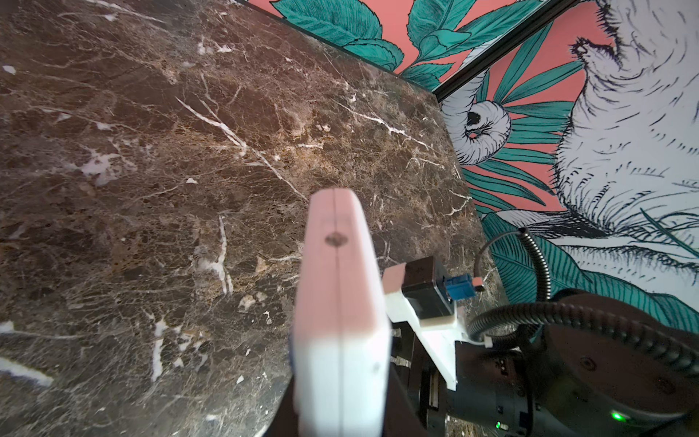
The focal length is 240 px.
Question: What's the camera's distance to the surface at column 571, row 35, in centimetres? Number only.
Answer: 54.4

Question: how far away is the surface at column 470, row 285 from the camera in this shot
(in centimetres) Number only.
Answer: 16.5

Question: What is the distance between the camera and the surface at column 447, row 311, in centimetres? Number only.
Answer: 16.8

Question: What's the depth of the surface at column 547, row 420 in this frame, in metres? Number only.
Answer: 0.168

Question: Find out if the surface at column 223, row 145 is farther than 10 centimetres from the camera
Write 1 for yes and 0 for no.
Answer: 1

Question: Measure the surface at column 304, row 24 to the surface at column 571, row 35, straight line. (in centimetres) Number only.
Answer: 59.1

